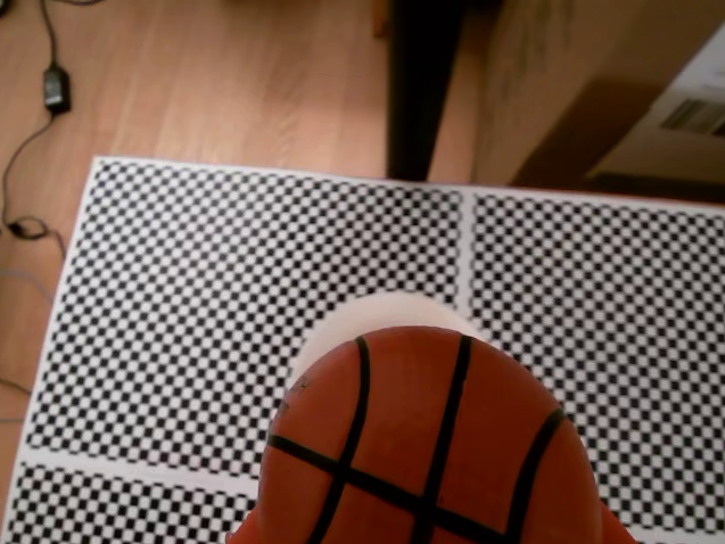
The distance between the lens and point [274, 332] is 25.5 cm.
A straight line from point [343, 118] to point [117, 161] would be 57.4 cm long.
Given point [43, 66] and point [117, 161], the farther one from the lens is point [43, 66].
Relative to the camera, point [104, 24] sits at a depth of 82.6 cm.
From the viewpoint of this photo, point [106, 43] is 81.8 cm away.
